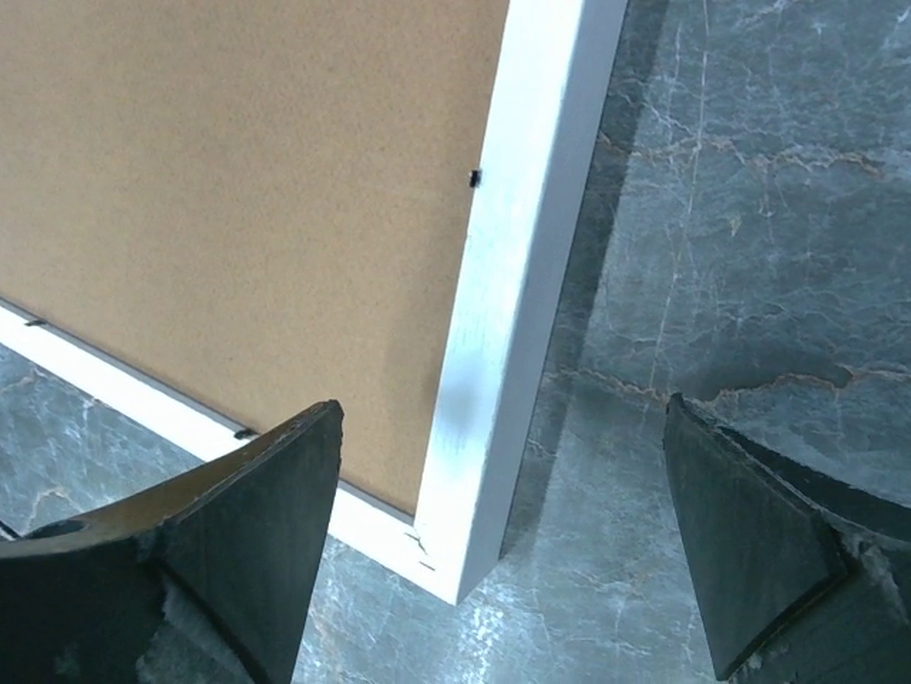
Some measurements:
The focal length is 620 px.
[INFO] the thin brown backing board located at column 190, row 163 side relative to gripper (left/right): Left.
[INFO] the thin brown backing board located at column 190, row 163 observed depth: 0.202m.
